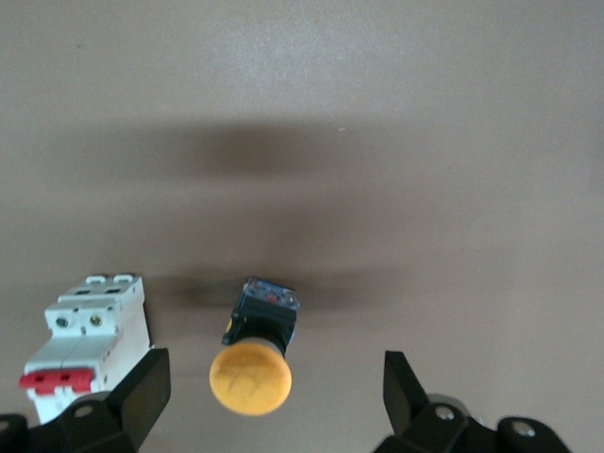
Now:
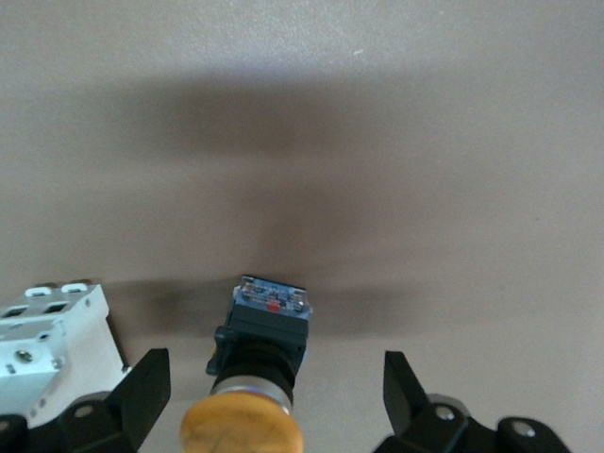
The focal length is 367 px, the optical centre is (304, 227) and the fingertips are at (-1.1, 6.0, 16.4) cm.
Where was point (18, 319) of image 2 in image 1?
[88, 296]
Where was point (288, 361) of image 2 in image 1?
[282, 334]
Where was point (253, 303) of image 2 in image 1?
[257, 296]
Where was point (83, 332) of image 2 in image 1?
[131, 311]
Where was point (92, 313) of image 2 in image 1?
[136, 298]
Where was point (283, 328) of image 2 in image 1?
[279, 314]
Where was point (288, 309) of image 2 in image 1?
[282, 302]
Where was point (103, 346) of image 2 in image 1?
[140, 324]
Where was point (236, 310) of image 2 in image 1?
[245, 300]
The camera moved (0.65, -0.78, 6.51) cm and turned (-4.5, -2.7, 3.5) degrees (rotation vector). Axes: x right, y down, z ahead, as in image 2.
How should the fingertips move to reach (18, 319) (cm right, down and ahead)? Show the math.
Match in image 1: (88, 296)
Lens distortion: small
Without the rotation = (88, 296) rotated by (4.5, 2.7, -3.5) degrees = (117, 277)
Parallax in x = 117 - 18 = 99 px
Pixels from centre = 117 - 304 = -187 px
Depth = (focal length * move right - pixels from centre * move ahead) / parallax = (367 * 0.65 - (-187) * 6.51) / 99 = (238.55 - (-1217.37)) / 99 = 1455.92 / 99 = 14.7 cm
Right of the camera = (x - centre x) * depth / focal length = (18 - 304) * 14.7 / 367 = -11.5 cm
Down from the camera = (y - centre y) * depth / focal length = (319 - 227) * 14.7 / 367 = 3.7 cm
Offset = (right, down, depth) - fingertips = (-11.5, 3.7, 14.7) - (-1.1, 6.0, 16.4) = (-10.4, -2.3, -1.7) cm
Would closing now pinch that exact spot? no
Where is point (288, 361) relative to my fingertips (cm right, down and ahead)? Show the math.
Match in image 1: (282, 334)
Lens distortion: small
Without the rotation = (282, 334) rotated by (4.5, 2.7, -3.5) degrees = (305, 304)
Parallax in y = 304 - 361 = -57 px
Pixels from centre = 304 - 227 = 77 px
Depth = (focal length * move down - pixels from centre * move ahead) / parallax = (367 * (-0.78) - 77 * 6.51) / (-57) = (-286.26 - 501.27) / (-57) = -787.53 / (-57) = 13.8 cm
Right of the camera = (x - centre x) * depth / focal length = (288 - 304) * 13.8 / 367 = -0.6 cm
Down from the camera = (y - centre y) * depth / focal length = (361 - 227) * 13.8 / 367 = 5.0 cm
Offset = (right, down, depth) - fingertips = (-0.6, 5.0, 13.8) - (-1.1, 6.0, 16.4) = (0.5, -1.0, -2.6) cm
Would closing now pinch that exact spot? maybe
